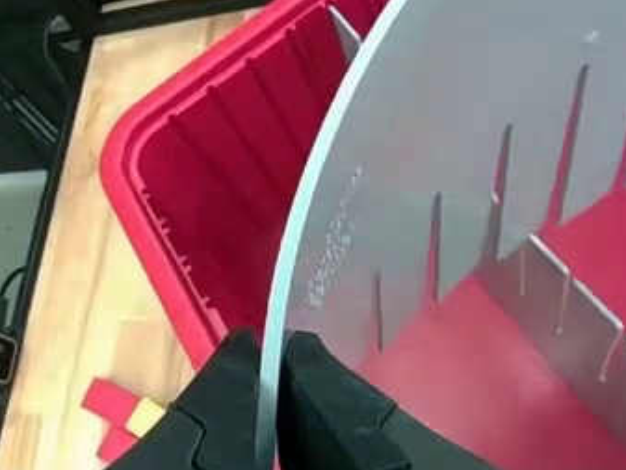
Prompt: Find the depth of the surface at (x=132, y=6).
A. 740 mm
B. 348 mm
Response: A.

Prompt: Please tell me the depth of the surface at (x=327, y=444) as seen from the camera.
A. 32 mm
B. 69 mm
Response: B.

Prompt: Depth of the surface at (x=90, y=214) from the viewer?
A. 1012 mm
B. 2640 mm
C. 626 mm
D. 1634 mm
Response: C.

Prompt: So how far away from us is the surface at (x=223, y=305) in this picture?
A. 383 mm
B. 194 mm
C. 98 mm
D. 754 mm
Response: A.

Prompt: Pick the farther one: the surface at (x=177, y=47) or the surface at (x=71, y=405).
A. the surface at (x=177, y=47)
B. the surface at (x=71, y=405)
Response: A.

Prompt: What is the distance between the camera and the surface at (x=112, y=194)?
A. 256 mm
B. 172 mm
C. 382 mm
Response: C.

